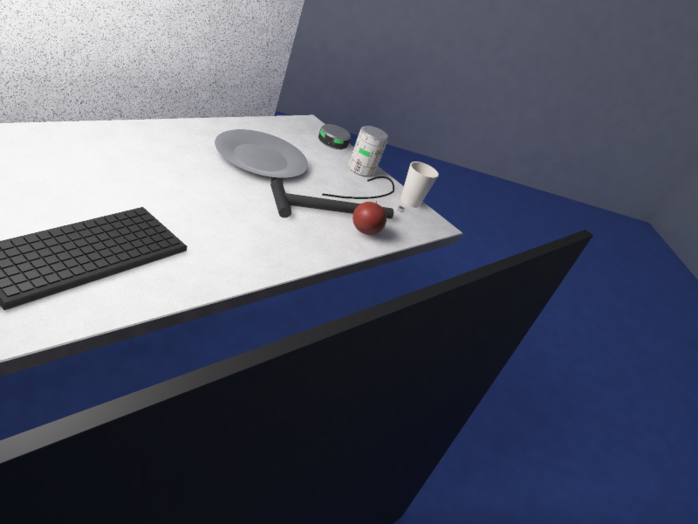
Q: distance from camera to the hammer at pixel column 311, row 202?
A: 4.0 feet
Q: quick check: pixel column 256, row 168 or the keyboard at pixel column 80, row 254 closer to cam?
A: the keyboard at pixel column 80, row 254
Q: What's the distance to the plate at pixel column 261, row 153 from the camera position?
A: 4.5 feet
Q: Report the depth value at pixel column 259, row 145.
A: 4.6 feet
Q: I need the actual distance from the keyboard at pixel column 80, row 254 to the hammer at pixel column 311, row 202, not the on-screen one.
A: 1.6 feet
